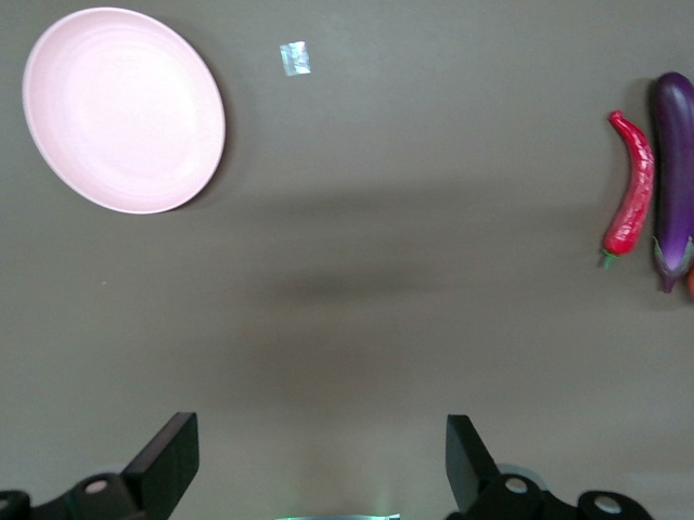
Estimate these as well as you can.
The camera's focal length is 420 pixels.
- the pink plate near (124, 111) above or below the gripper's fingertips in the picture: above
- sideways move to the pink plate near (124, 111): left: 22.8 cm
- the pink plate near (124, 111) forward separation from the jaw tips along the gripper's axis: 29.2 cm
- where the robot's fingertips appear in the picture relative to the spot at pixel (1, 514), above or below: above
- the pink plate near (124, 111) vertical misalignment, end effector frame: up: 19.9 cm
